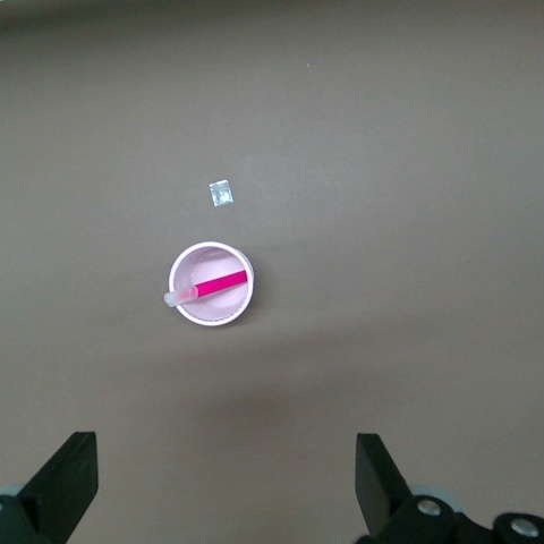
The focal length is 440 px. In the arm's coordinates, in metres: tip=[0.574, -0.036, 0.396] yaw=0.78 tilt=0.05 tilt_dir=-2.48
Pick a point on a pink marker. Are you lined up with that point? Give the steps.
Pink marker: at (201, 289)
Spot straight below the gripper: (263, 298)
Gap right in the picture ≈ -0.072 m
Gap up in the picture ≈ 0.018 m
Picture right, in the arm's axes = (cos(yaw), sin(yaw)) = (cos(0.78), sin(0.78)) = (0.711, 0.703)
Picture up, in the arm's axes = (-sin(yaw), cos(yaw)) = (-0.703, 0.711)
Move = gap right × picture right + gap up × picture up = -0.072 × (0.711, 0.703) + 0.018 × (-0.703, 0.711) = (-0.064, -0.038) m
Goal = tip + move = (0.574, -0.036) + (-0.064, -0.038) = (0.510, -0.074) m
Distance to move = √((-0.064)² + (-0.038)²) = 0.074 m
Lined up (within 0.02 m)? 0.074 ≥ 0.02, so no
